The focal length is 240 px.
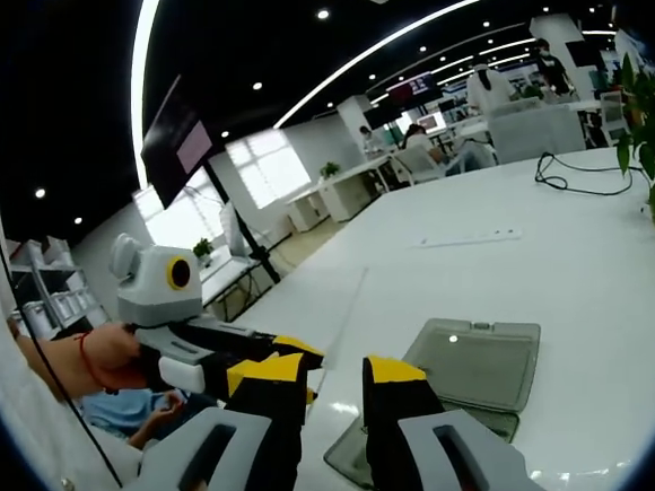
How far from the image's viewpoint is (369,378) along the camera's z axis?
0.281ft

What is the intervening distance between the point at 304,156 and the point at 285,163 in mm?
593

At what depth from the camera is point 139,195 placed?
3753 millimetres

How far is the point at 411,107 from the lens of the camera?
7.601 feet

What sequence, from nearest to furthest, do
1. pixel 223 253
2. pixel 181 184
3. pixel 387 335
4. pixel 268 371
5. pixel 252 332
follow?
pixel 268 371 → pixel 252 332 → pixel 387 335 → pixel 181 184 → pixel 223 253

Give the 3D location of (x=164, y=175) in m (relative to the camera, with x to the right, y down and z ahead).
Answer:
(-0.758, -0.327, 0.886)

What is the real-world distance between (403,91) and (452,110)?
176.23 inches

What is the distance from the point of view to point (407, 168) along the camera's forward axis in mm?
2217

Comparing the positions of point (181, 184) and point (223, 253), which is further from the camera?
point (223, 253)

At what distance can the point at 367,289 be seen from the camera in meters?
0.53

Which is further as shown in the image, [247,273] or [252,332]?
[247,273]

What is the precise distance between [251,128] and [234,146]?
651mm

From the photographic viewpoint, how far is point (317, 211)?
5.10 m

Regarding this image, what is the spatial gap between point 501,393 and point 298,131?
257.05 inches

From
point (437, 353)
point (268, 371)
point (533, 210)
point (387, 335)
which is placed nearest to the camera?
point (268, 371)

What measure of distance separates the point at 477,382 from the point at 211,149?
0.86m

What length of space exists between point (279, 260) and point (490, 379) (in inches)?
161.85

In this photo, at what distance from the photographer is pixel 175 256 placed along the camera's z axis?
0.547 feet

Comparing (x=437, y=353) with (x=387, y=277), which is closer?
(x=437, y=353)

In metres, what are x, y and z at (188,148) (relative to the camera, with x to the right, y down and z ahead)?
(-0.514, -0.358, 0.719)

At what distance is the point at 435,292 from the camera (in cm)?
39.4

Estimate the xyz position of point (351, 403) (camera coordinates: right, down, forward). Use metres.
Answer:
(0.032, 0.216, 0.275)

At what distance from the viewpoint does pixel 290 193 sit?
5.52m
